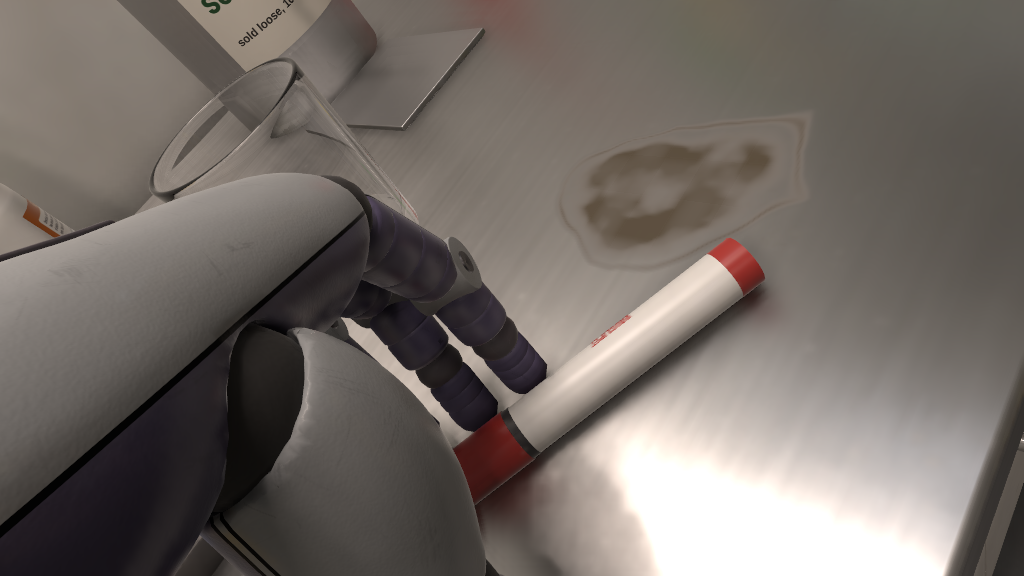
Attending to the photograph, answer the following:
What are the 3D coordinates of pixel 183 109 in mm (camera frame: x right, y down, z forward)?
(-298, -162, 572)

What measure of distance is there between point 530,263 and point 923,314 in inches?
5.34

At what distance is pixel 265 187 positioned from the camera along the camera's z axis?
0.11 m

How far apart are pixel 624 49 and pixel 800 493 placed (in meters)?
0.23

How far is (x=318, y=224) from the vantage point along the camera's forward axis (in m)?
0.11

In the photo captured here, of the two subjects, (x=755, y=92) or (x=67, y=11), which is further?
(x=67, y=11)

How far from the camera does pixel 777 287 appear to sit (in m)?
0.19

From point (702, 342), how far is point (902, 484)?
6.4 cm

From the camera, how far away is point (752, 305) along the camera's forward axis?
192 mm

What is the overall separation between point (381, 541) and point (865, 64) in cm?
23.4

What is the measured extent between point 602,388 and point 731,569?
0.191ft

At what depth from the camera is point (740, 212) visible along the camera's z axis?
21.6 centimetres

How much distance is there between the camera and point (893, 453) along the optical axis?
15.0cm

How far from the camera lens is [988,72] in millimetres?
199

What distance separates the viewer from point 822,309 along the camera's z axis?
180mm

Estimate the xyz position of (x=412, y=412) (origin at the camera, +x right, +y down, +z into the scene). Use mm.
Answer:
(-14, 18, 90)

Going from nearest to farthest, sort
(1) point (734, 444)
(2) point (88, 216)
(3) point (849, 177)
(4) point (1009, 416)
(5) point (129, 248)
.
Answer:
(5) point (129, 248)
(4) point (1009, 416)
(1) point (734, 444)
(3) point (849, 177)
(2) point (88, 216)

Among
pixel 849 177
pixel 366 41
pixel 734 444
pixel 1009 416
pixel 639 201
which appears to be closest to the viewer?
pixel 1009 416

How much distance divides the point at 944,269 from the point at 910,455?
5.4 centimetres

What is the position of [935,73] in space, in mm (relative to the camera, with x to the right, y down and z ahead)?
(140, -71, 209)

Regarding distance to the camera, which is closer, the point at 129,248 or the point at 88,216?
the point at 129,248

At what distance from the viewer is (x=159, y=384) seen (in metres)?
0.06
